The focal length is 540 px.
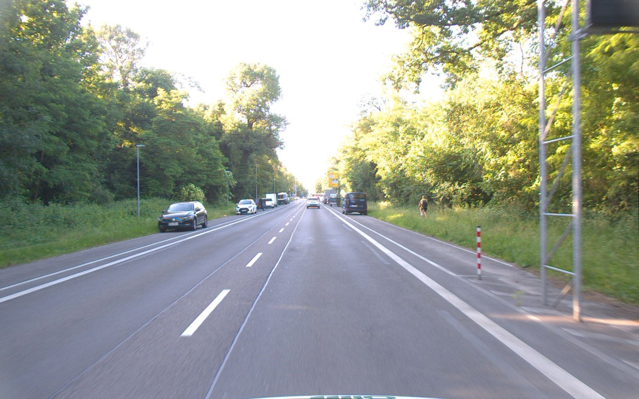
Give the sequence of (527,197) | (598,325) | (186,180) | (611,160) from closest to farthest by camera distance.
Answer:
(598,325) → (611,160) → (527,197) → (186,180)

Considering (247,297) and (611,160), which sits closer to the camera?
(247,297)

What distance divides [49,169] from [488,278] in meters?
28.7

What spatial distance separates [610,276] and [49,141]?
98.0ft

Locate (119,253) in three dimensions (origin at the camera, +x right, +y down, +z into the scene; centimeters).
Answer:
(-635, 168, 1663)

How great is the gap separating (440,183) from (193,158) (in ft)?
84.7

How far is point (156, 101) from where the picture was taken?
5147 cm

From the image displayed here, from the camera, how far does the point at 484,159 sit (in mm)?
30810

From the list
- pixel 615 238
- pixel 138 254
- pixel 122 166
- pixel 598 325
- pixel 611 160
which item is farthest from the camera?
pixel 122 166

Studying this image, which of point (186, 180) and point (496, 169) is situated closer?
point (496, 169)

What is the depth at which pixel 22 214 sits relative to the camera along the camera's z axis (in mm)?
24086

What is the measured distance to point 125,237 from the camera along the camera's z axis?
23060 mm

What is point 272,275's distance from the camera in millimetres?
10667

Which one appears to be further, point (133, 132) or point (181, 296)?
point (133, 132)

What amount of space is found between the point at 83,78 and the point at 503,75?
2732 cm

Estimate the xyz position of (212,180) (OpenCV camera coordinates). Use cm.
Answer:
(-1336, -176, 6394)

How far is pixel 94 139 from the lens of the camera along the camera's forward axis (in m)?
37.7

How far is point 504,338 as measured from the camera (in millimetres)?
5959

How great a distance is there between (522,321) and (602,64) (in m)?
11.2

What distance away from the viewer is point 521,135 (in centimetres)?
2650

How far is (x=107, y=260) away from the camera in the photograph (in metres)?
14.6

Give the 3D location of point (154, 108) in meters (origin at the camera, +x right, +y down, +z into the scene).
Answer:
(-17.77, -8.68, 55.96)

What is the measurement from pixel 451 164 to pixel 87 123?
24928mm
